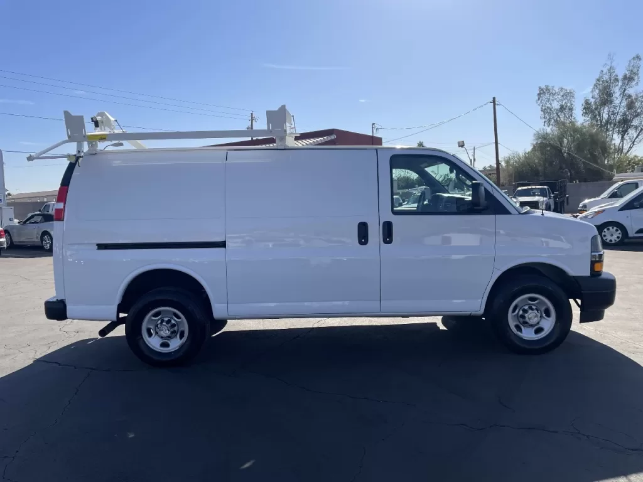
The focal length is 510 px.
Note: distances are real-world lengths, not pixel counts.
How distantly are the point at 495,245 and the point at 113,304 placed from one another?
4.07m

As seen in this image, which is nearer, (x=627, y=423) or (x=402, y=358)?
(x=627, y=423)

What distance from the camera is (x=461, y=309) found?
5.45 m

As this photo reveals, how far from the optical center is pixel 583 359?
537 cm

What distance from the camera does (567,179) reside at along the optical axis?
42.4 meters

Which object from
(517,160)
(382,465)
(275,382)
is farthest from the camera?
(517,160)

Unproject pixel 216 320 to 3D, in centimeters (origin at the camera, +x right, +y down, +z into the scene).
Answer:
(-121, 92, 589)

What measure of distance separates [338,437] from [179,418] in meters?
1.36

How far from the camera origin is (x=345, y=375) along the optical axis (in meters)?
5.09

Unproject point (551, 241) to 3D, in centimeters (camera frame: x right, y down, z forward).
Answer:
(243, 0, 537)

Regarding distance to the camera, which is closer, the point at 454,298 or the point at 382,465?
the point at 382,465

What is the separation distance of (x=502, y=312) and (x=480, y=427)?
176cm

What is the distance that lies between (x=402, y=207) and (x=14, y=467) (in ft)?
13.1

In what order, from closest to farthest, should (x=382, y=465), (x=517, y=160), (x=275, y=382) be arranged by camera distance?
(x=382, y=465) → (x=275, y=382) → (x=517, y=160)

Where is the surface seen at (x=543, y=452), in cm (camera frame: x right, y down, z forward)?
(154, 147, 352)

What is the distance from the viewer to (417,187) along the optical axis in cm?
550

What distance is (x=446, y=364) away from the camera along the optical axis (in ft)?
17.6

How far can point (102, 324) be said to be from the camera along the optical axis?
25.1ft

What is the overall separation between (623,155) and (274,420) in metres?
50.8

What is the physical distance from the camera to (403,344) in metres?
6.14

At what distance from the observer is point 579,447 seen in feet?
11.7

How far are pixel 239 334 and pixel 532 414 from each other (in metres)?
3.87

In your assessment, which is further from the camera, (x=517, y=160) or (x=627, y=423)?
(x=517, y=160)
